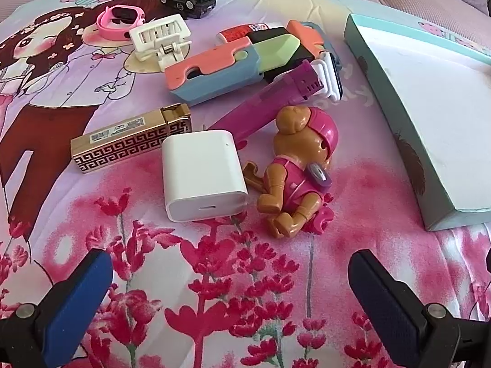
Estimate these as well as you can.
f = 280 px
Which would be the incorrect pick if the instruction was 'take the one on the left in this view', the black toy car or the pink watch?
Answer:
the black toy car
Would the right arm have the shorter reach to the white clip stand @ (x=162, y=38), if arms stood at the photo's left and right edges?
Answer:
no
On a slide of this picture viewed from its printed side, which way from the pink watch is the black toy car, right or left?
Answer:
right
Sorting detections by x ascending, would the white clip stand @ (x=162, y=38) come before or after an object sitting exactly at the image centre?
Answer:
before
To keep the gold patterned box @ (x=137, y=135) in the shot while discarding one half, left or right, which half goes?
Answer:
right
